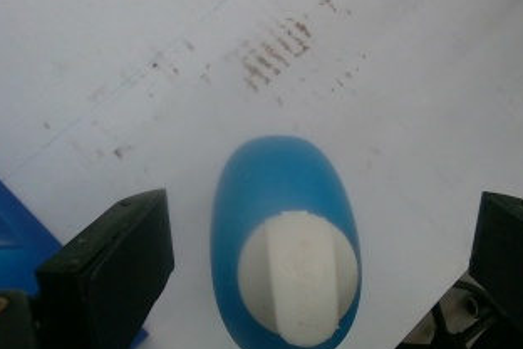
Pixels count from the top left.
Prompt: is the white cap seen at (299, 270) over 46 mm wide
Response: no

